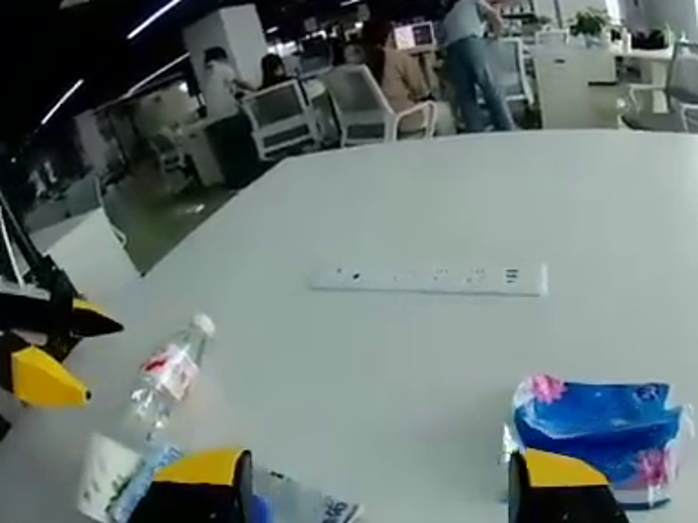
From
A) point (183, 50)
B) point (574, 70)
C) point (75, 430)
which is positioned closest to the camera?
point (75, 430)

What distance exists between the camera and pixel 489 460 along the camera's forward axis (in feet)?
0.800

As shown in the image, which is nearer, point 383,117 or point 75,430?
point 75,430

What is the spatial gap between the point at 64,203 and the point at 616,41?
460.9 cm

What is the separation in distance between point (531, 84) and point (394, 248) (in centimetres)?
262.5

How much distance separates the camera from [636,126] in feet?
5.165

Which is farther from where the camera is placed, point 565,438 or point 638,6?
point 638,6

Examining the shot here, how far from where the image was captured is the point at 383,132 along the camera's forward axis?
212.7 centimetres

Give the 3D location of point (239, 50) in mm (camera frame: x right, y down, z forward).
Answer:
(-1528, -2924, 4581)

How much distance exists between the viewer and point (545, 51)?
2257 millimetres

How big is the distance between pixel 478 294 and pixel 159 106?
5.526 meters

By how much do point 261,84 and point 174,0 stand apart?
2658 millimetres

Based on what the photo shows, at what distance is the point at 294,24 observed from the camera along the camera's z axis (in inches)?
119.56

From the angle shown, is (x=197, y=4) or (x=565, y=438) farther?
(x=197, y=4)

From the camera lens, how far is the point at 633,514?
16.1 centimetres

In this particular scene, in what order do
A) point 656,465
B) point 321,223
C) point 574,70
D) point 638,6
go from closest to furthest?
point 656,465 → point 321,223 → point 574,70 → point 638,6

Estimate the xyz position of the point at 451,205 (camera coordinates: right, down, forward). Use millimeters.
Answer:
(162, -91, 595)

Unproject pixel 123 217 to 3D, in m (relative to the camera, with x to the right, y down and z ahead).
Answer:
(-2.795, -0.572, 4.149)

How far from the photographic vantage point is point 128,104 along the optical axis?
15.074ft

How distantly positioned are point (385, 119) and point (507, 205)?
1.672 meters

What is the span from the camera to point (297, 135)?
111.17 inches

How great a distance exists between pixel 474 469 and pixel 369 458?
0.085m

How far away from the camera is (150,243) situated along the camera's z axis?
3.279 m
